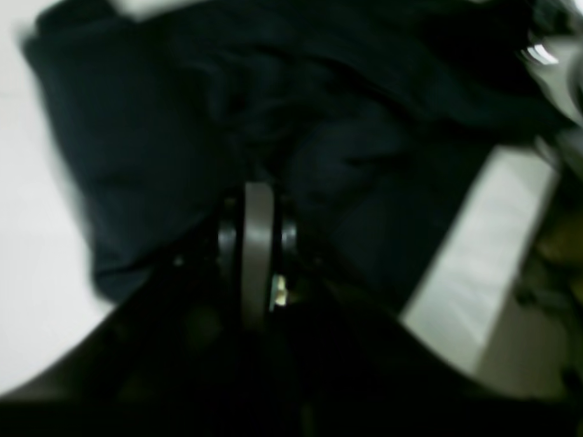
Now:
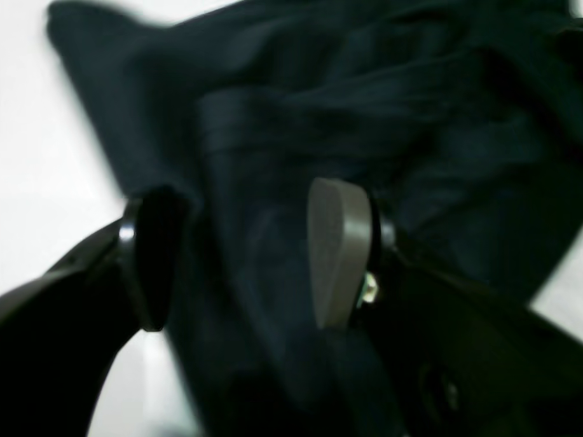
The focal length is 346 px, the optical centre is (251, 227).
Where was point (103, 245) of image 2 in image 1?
on the gripper
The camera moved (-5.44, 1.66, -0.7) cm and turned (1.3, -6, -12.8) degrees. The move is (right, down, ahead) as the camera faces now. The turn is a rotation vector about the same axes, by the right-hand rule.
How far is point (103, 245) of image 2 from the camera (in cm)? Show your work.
Match in image 1: it moves with the camera, so can't triangulate
Depth by eye ≈ 8.4 cm
